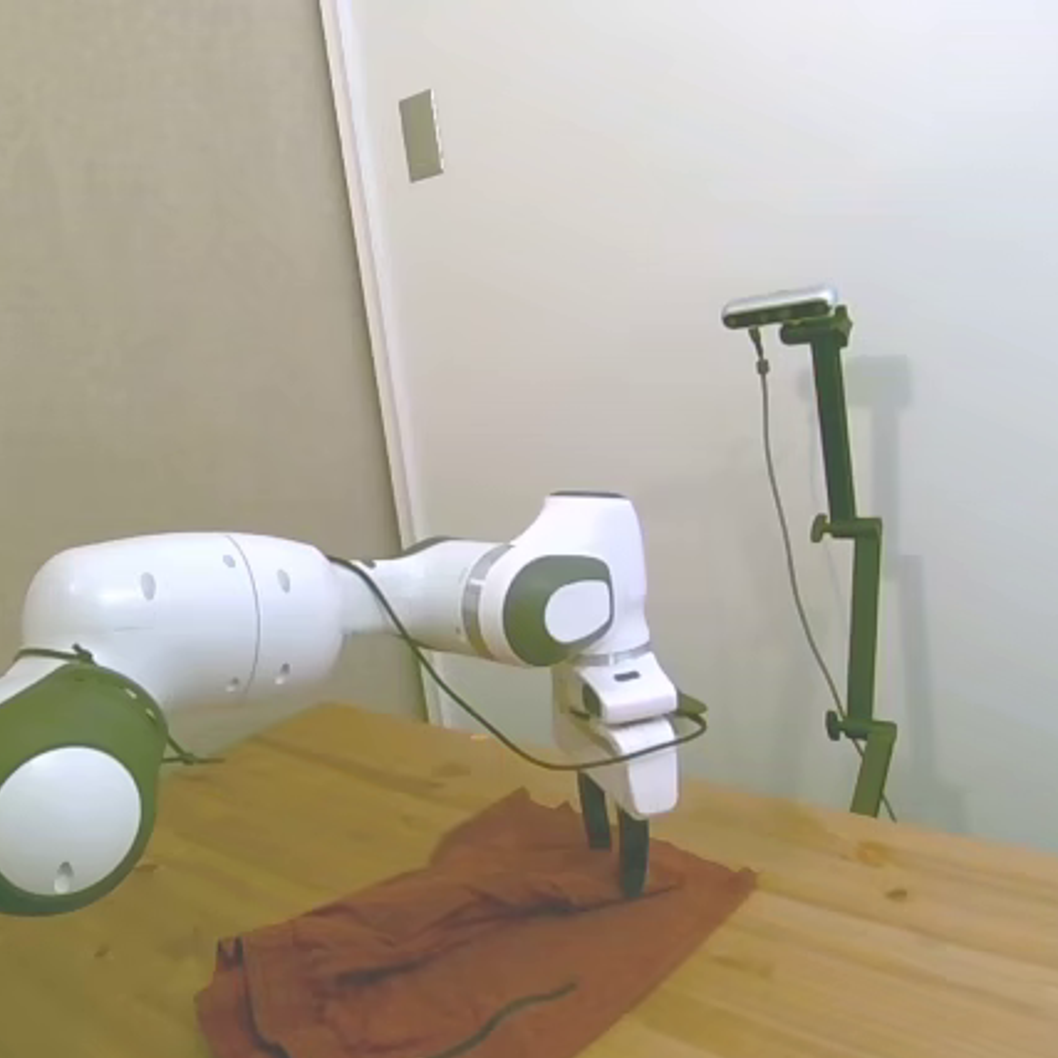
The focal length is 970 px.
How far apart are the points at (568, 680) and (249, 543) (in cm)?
33.1
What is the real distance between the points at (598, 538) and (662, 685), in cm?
12.8
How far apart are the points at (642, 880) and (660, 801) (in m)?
0.110
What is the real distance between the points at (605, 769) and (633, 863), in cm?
8.6
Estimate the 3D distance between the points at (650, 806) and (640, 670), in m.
0.109
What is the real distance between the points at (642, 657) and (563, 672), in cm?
6.7
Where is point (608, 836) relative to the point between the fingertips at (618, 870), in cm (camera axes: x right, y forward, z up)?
-0.4, 3.3, 2.3
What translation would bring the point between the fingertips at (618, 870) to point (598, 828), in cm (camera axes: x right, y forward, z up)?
-1.4, 2.9, 3.1
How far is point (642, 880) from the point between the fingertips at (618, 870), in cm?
4.9
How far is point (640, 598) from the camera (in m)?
0.798
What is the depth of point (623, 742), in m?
0.753
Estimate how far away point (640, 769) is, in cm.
75.3
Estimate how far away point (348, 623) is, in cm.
60.7
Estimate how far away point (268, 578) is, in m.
0.559
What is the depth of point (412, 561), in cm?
79.2
